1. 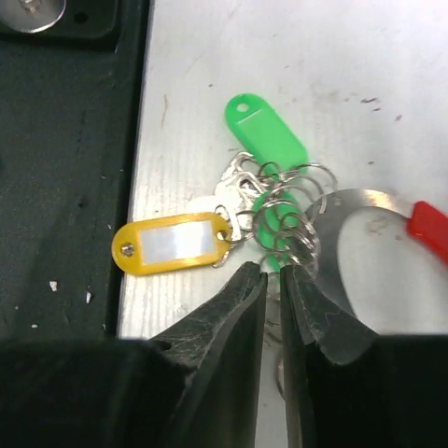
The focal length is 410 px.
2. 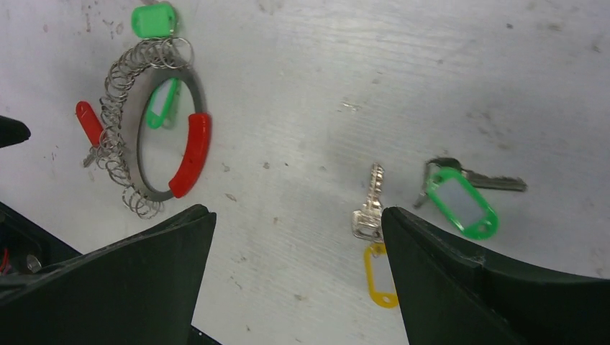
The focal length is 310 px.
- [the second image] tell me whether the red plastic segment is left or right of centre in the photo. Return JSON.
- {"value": "left"}
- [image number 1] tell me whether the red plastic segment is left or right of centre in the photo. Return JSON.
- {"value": "right"}
